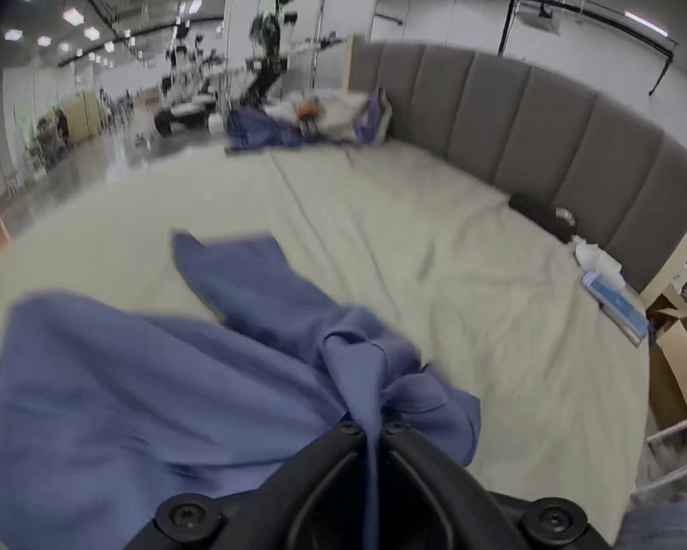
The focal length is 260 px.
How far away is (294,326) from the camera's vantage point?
0.199m

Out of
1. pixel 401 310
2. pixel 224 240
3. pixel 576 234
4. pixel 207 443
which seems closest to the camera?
pixel 207 443

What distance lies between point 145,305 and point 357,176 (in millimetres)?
444

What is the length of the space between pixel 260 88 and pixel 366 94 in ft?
6.020

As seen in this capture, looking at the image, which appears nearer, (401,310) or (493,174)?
(401,310)

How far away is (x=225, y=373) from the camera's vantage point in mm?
158

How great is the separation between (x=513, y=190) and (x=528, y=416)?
0.546 metres

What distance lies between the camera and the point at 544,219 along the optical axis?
1.447ft

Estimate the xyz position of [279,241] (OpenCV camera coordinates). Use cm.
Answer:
(-8.3, -4.4, 33.6)

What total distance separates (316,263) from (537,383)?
27.6cm

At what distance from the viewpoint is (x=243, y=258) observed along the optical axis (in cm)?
27.9

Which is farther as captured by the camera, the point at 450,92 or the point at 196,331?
the point at 450,92

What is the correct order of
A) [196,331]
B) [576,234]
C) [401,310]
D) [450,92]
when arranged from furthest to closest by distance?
[450,92] → [576,234] → [401,310] → [196,331]

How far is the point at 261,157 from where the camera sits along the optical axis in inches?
23.79

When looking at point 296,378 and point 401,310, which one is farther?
point 401,310

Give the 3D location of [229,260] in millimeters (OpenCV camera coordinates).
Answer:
(-125, -18, 273)

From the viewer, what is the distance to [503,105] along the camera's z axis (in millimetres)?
457

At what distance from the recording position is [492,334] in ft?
0.803

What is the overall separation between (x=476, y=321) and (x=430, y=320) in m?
0.056

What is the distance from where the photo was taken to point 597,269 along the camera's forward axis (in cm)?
33.9

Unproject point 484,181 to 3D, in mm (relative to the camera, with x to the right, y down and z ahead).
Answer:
(354, -249, 590)

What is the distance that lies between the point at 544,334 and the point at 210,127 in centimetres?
354.1

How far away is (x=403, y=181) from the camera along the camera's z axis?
528 mm
